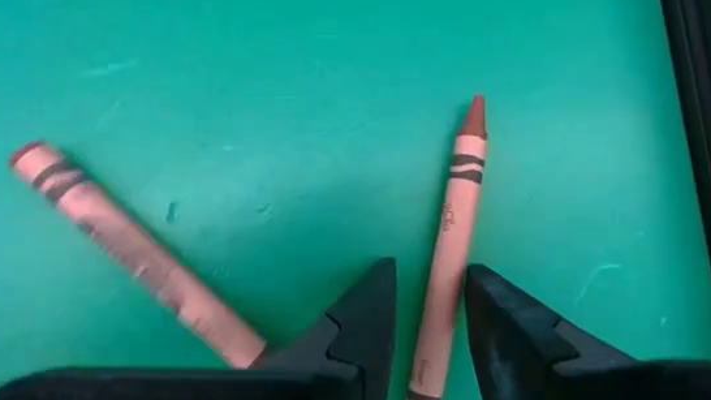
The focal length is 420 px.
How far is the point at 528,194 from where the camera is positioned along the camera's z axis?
10.5cm

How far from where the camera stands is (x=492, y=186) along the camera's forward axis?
105mm

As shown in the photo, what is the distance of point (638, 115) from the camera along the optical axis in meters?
0.11

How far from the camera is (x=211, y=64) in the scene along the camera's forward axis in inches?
3.96

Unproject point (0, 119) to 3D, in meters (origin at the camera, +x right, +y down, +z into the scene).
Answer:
(-0.076, -0.017, 0.096)

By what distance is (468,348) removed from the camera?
104mm

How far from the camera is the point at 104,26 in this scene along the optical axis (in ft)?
0.33

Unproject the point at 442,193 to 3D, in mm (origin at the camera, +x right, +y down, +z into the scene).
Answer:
(22, -2, 104)

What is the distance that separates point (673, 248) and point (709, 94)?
4.0 centimetres

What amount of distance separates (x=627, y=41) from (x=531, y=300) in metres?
0.08

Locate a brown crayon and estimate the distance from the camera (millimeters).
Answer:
(444, 263), 99 millimeters

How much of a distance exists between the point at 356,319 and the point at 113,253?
0.06 metres

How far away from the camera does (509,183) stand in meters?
0.10

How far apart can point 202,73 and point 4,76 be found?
41mm

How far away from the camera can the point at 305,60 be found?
102 mm
